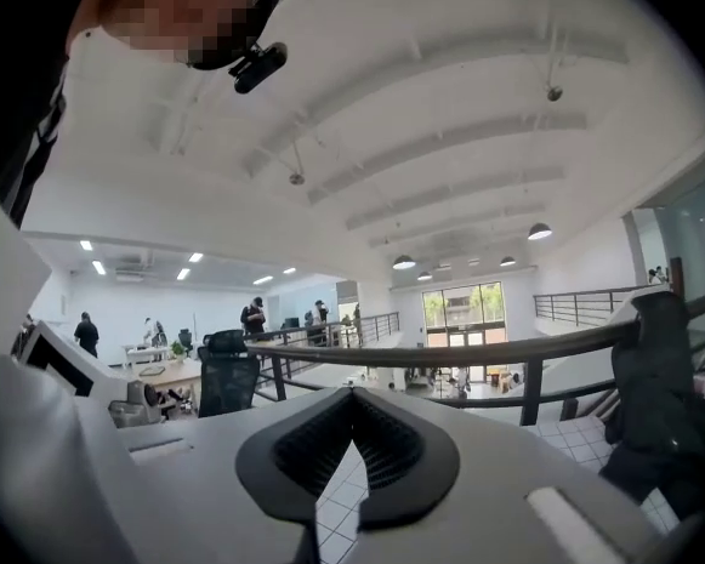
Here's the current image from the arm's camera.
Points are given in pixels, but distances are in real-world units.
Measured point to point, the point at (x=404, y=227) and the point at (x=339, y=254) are 2.1 m apart.
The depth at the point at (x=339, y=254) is 4.7 m.
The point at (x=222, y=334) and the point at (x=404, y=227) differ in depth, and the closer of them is the point at (x=222, y=334).
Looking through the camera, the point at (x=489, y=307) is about 5.2 m away.
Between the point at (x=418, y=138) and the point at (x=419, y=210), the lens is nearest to the point at (x=418, y=138).
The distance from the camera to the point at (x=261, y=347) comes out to 1.2 m.
